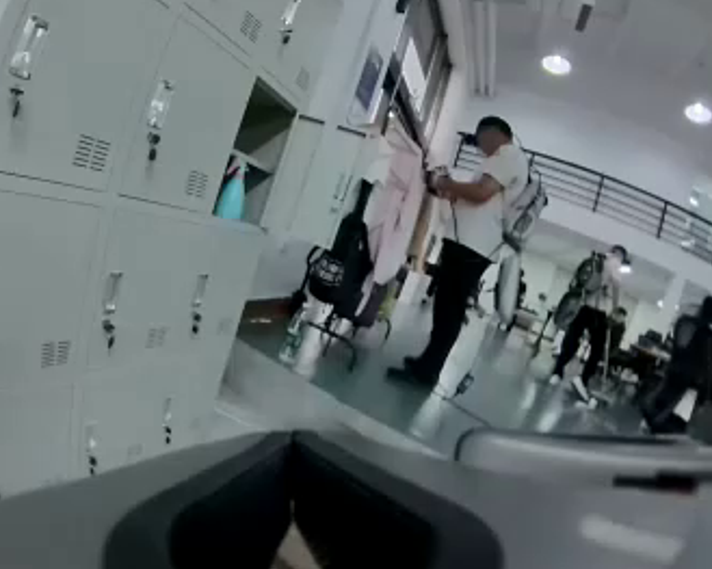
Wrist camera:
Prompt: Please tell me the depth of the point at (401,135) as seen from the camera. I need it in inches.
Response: Roughly 69 in.

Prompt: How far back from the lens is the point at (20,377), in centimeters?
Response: Roughly 45 cm.

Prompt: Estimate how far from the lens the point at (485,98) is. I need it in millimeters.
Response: Roughly 5186 mm.

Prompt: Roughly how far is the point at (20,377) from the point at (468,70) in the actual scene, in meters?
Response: Roughly 6.33 m.

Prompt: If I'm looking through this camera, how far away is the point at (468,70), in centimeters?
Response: Roughly 485 cm.

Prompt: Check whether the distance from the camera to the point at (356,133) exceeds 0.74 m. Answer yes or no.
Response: Yes.

